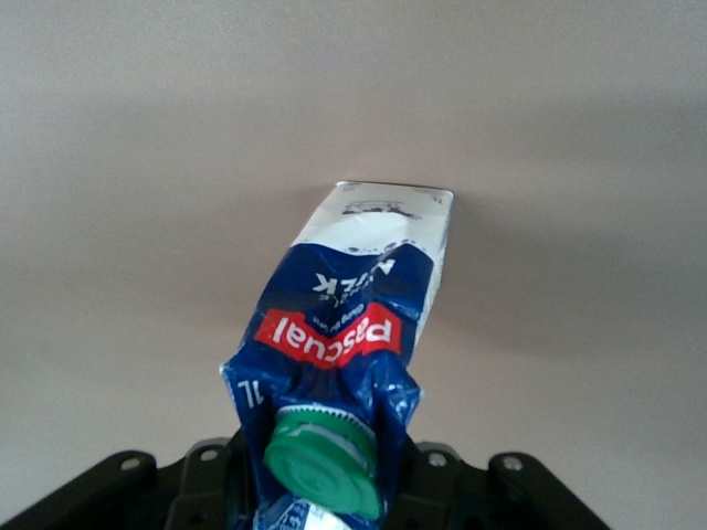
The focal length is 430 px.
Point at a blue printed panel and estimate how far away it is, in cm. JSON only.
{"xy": [330, 331], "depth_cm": 12.7}
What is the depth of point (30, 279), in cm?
36.8
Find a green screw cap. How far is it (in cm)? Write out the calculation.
Location: (322, 473)
Edge pixels: (271, 437), (373, 480)
Apparent size = sqrt((373 - 271)^2 + (480 - 437)^2) = 111 px
Actual size ≈ 2.7 cm
Distance = focal length * actual size / apparent size = 430 * 2.7 / 111 = 10.5 cm
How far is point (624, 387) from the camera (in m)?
0.305
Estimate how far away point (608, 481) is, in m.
0.346
